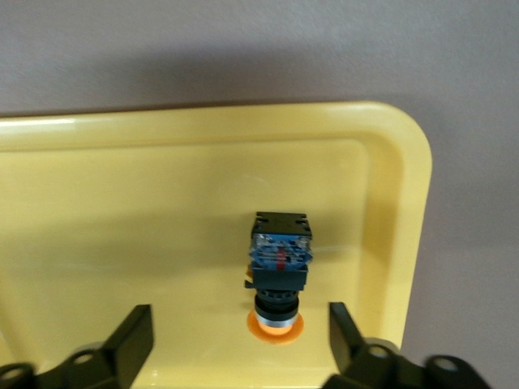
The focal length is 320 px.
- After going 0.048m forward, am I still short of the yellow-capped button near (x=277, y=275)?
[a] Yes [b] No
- [b] No
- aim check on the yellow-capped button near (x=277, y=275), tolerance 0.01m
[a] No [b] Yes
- [a] No
